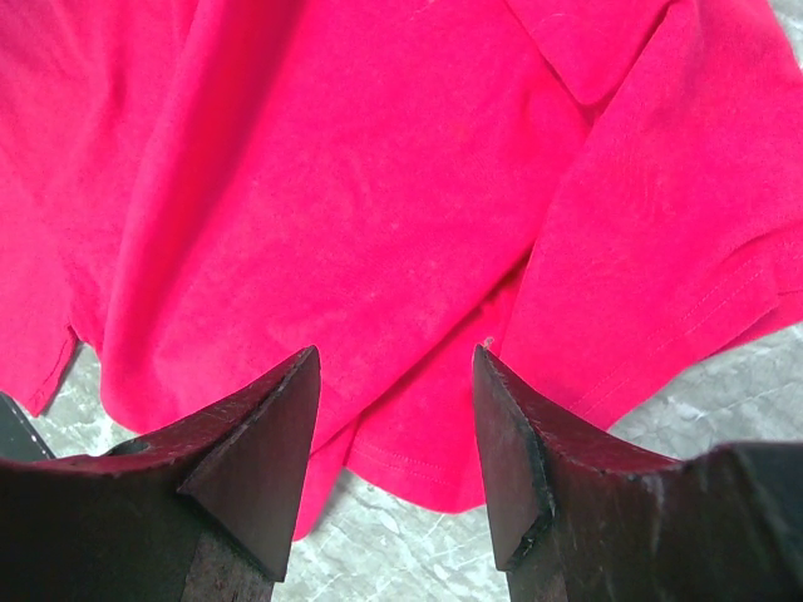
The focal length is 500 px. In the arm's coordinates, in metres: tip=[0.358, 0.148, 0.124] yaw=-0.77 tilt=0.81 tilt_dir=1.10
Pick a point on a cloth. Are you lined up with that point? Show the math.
Cloth: pixel (394, 184)
Where the gripper would land if lowered straight down: (461, 316)
Error right in the picture ≈ -0.038 m
Error up in the picture ≈ 0.065 m
Picture right, in the arm's axes = (cos(yaw), sin(yaw)) = (cos(-0.77), sin(-0.77)) = (0.718, -0.696)
Picture up, in the arm's axes = (-sin(yaw), cos(yaw)) = (0.696, 0.718)
Move = error right × picture right + error up × picture up = -0.038 × (0.718, -0.696) + 0.065 × (0.696, 0.718) = (0.018, 0.073) m
New position = tip + move = (0.358, 0.148) + (0.018, 0.073) = (0.376, 0.221) m
Distance to move = √(0.018² + 0.073²) = 0.075 m
Lined up (within 0.02 m)? 0.075 ≥ 0.02, so no
